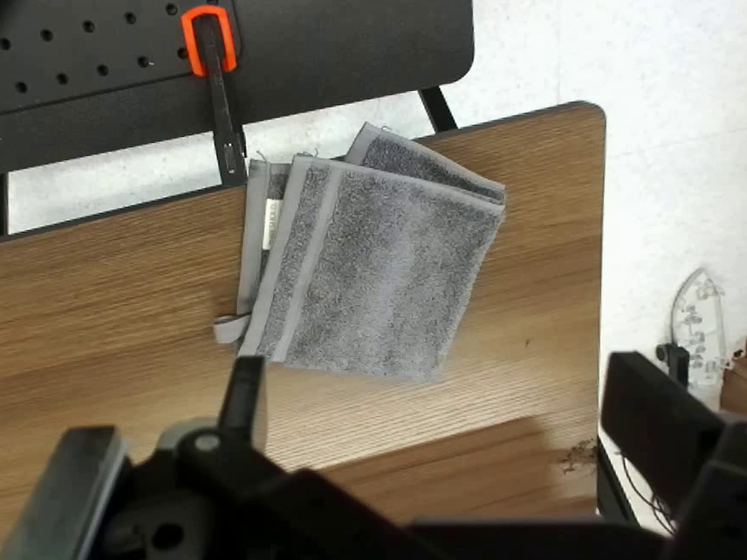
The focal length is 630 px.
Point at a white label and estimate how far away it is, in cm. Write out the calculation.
Pixel: (273, 208)
Edge pixels: (266, 249), (274, 200)
Span in pixels = sqrt((274 - 266)^2 + (249 - 200)^2) = 50 px
Real span: about 3.6 cm
Depth = focal length * real span / span in pixels = 630 * 3.6 / 50 = 45.4 cm
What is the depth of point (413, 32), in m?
0.417
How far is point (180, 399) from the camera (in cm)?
52.8
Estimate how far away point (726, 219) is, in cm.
126.9
